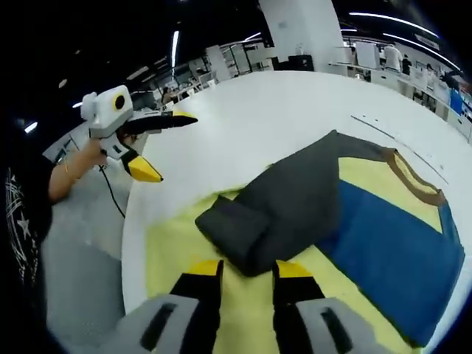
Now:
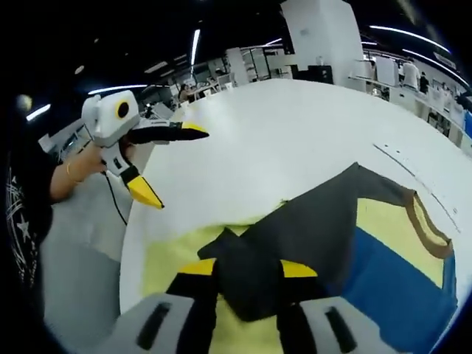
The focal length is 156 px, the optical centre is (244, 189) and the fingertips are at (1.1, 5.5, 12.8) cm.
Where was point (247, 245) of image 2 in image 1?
[241, 206]
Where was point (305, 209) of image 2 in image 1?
[290, 169]
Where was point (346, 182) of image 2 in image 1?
[325, 146]
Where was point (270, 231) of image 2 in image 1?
[260, 189]
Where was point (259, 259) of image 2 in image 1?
[253, 218]
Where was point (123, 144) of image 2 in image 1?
[120, 135]
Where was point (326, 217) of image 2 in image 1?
[310, 173]
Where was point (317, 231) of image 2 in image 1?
[303, 185]
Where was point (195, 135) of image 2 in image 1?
[186, 121]
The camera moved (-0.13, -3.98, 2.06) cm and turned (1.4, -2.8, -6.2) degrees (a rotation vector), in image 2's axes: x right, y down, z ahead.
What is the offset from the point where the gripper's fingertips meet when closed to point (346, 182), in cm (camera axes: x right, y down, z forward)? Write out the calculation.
Same point in image 1: (325, 146)
Lens distortion: too large to triangulate
Estimated depth ≈ 19.6 cm
Right of the camera ≈ 15.1 cm
Down from the camera ≈ -1.0 cm
From the fingertips = (right, down, depth) - fingertips = (15.1, -1.0, 19.6) - (1.1, 5.5, 12.8) = (14.0, -6.5, 6.8) cm
Between the fingers? no
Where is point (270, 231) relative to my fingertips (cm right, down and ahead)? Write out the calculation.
Same point in image 1: (260, 189)
Lens distortion: small
Without the rotation = (260, 189) rotated by (-1.4, 2.8, 6.2) degrees = (267, 195)
Parallax in y = 195 - 231 = -36 px
Pixels from centre = 195 - 189 = 6 px
Depth = (focal length · move down - pixels from centre · move ahead) / parallax = (156 · (-3.98) - 6 · 2.06) / (-36) = (-620.88 - 12.36) / (-36) = -633.24 / (-36) = 17.6 cm
Right of the camera ≈ 3.0 cm
Down from the camera ≈ 4.9 cm
From the fingertips = (right, down, depth) - fingertips = (3.0, 4.9, 17.6) - (1.1, 5.5, 12.8) = (1.9, -0.6, 4.8) cm
Between the fingers? no
